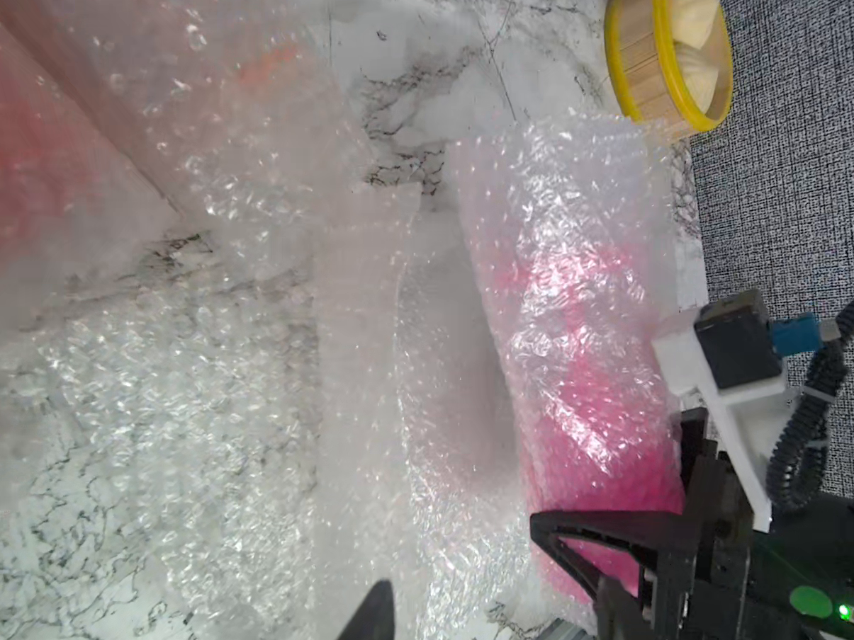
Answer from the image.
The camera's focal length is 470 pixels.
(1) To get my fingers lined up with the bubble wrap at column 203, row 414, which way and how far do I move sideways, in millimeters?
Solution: For the fingers to line up with the bubble wrap at column 203, row 414, the hand should shift 133 mm left.
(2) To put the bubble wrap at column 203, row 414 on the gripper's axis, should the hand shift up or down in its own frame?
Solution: In the gripper's frame, pointing straight at the bubble wrap at column 203, row 414 requires the gripper to move down.
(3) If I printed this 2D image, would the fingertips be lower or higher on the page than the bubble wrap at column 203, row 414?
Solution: In the 2D image, the fingertips appear lower than the bubble wrap at column 203, row 414.
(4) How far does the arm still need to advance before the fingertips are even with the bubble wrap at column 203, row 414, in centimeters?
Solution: Along the gripper's pointing direction, the bubble wrap at column 203, row 414 lies ahead of the fingertips by 12.1 cm.
